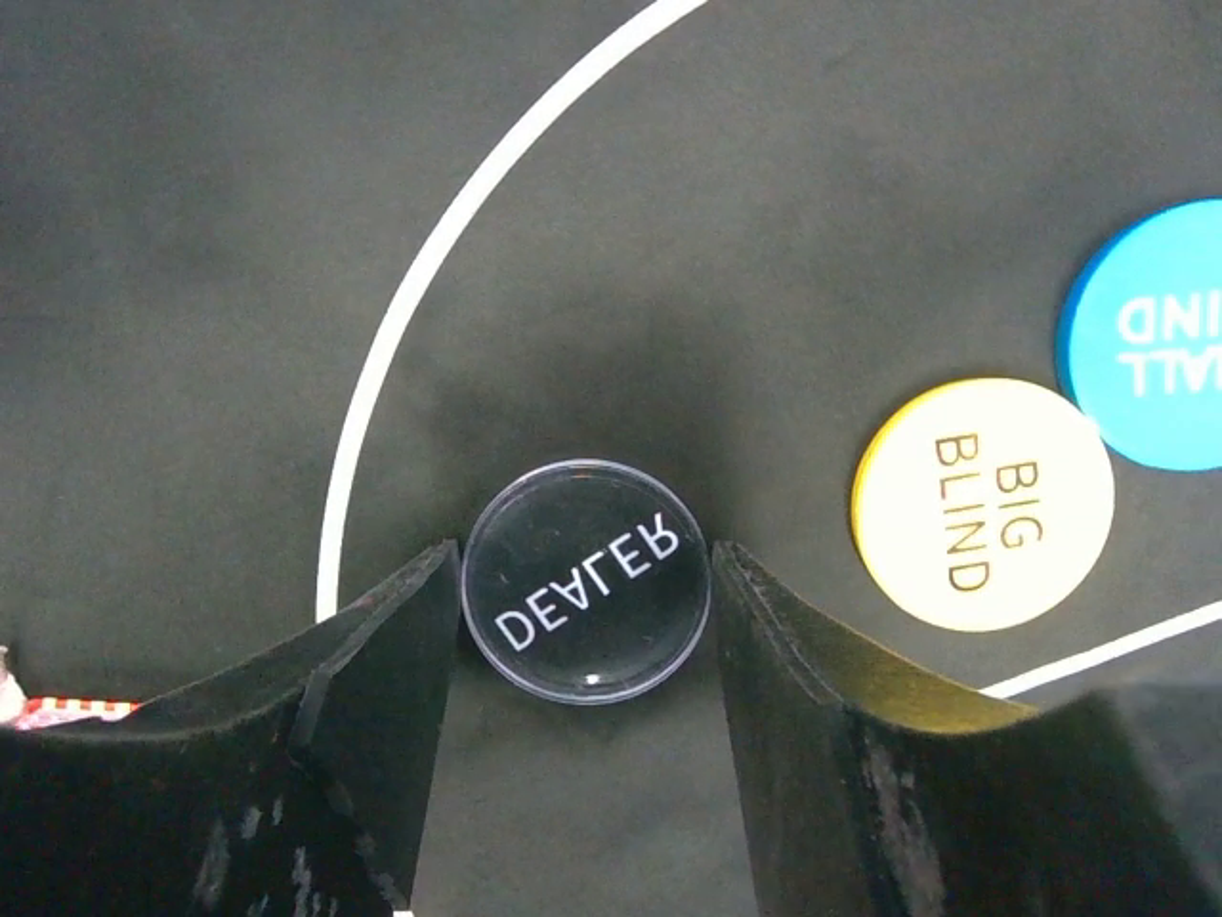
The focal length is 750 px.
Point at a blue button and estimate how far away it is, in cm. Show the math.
Location: (1138, 335)
Edge pixels: (1139, 222), (1139, 461)
Apparent span = 461 - 222 = 239 px
Physical span ≈ 4.5 cm
Distance = focal length * physical span / apparent span = 750 * 4.5 / 239 = 14.1 cm
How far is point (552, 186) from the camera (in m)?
0.139
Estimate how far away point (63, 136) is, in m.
0.138
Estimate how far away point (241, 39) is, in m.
0.135
